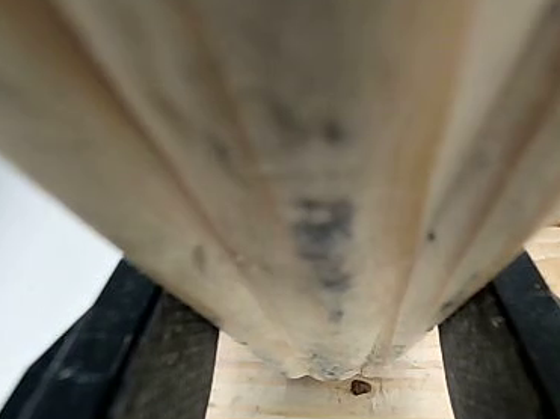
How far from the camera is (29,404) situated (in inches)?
2.37

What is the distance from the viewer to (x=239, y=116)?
0.05 metres

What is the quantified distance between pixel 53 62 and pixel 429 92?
36mm

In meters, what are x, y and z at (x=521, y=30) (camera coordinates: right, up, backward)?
(0.023, 0.017, -0.042)

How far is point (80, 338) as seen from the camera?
6.3cm

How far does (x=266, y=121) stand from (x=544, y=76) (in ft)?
0.09

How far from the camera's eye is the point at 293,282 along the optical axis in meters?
0.06

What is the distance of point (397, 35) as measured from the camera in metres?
0.04

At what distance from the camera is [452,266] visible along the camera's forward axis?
62 mm

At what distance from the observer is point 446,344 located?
0.265 feet

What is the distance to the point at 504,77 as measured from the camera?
0.04 meters

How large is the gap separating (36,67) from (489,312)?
63mm

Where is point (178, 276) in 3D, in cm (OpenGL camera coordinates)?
(-1.4, -0.9, -6.5)

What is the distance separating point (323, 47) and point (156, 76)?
1.7 centimetres

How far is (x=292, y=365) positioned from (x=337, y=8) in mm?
81

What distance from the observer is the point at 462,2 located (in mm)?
40

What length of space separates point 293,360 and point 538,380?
0.169 feet

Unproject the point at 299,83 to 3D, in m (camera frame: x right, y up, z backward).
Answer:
(0.002, 0.012, -0.044)
